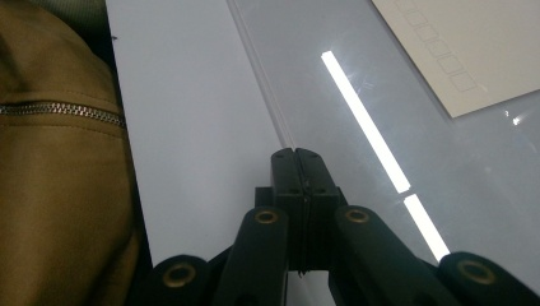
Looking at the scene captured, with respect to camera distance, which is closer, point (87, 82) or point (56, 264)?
point (56, 264)

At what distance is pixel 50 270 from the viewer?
0.142 m

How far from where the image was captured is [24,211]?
0.461 ft

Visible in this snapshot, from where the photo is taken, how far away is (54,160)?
152 mm

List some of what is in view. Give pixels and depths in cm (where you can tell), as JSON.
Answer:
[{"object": "clear plastic sheet", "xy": [484, 166]}, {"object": "tan zipped garment", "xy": [57, 158], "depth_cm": 15.3}, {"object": "cream card", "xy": [470, 43]}]

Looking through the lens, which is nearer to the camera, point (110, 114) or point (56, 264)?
point (56, 264)

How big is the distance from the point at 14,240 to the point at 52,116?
6.7 centimetres

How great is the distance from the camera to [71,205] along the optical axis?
15.3cm

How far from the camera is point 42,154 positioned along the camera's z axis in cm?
15.0

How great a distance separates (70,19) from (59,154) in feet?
0.389

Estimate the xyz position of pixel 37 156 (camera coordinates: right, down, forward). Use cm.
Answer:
(-12.6, 0.2, 14.9)

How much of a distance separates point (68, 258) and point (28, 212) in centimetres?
3.1

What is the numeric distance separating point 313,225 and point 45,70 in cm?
18.3

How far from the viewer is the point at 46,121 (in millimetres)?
156

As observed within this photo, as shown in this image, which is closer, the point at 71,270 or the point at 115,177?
the point at 71,270

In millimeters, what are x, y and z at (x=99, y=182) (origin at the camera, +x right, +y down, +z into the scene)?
(-103, 18, 167)

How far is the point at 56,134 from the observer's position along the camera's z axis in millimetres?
156

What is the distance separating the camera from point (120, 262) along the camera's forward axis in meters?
0.178
